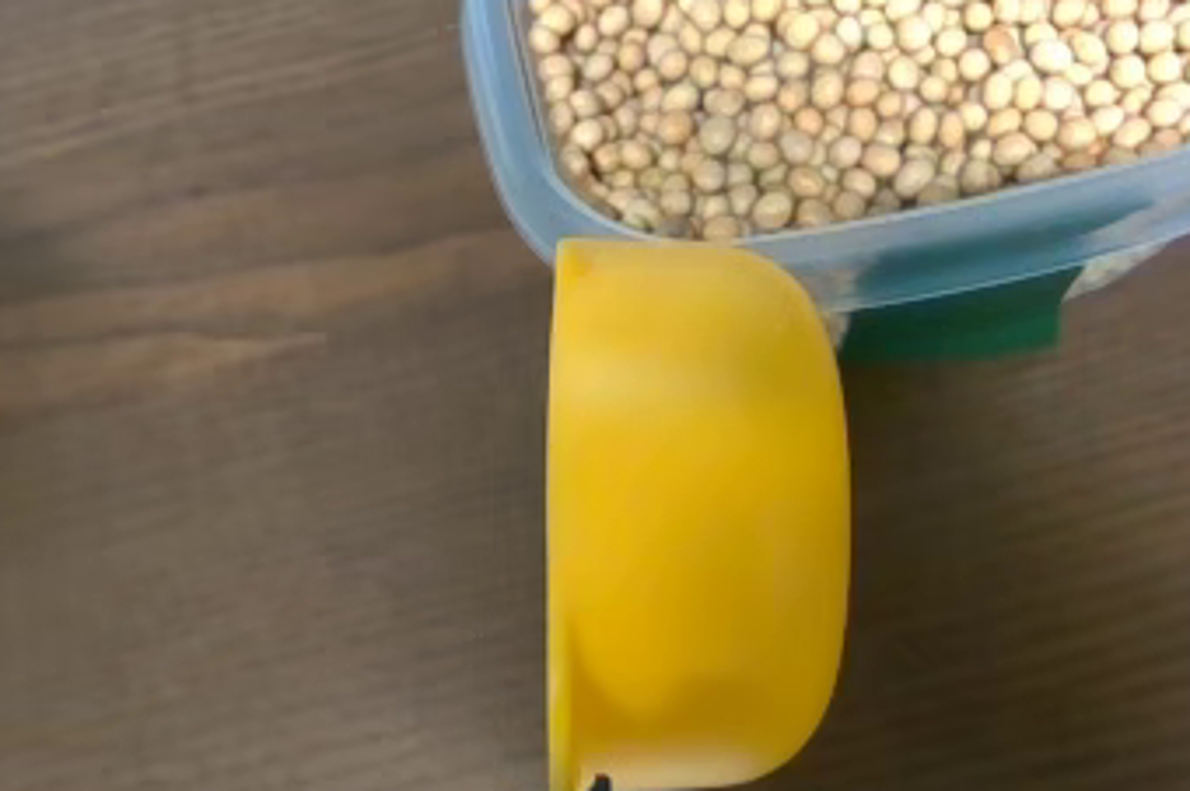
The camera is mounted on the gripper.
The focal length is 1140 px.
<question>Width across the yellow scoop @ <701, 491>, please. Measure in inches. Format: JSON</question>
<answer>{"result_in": 1.2}</answer>
